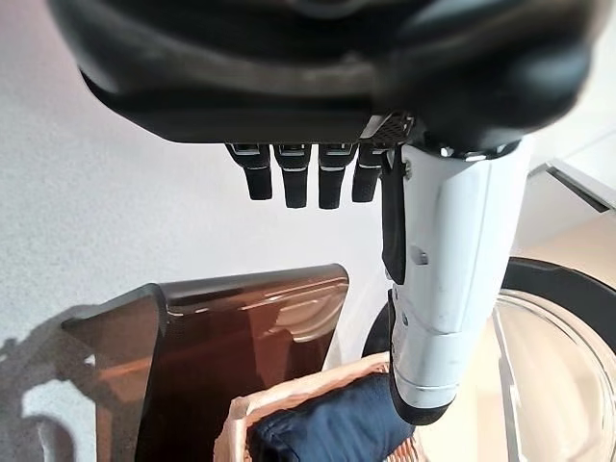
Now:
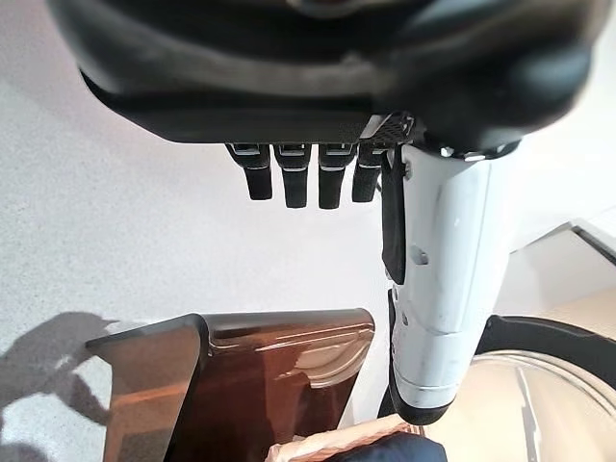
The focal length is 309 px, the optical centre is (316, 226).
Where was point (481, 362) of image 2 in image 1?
hidden
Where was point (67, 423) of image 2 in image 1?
[54, 400]
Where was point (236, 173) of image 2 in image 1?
hidden
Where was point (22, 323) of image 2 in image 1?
out of view
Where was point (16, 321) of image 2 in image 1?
out of view
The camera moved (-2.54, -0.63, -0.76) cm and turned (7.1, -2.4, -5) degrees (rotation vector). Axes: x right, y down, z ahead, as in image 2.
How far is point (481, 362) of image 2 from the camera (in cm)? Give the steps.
Same point in image 1: hidden, so can't triangulate
Depth by eye ≈ 44.6 cm
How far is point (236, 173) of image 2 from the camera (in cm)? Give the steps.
Same point in image 1: hidden, so can't triangulate
Depth by eye ≈ 81.5 cm
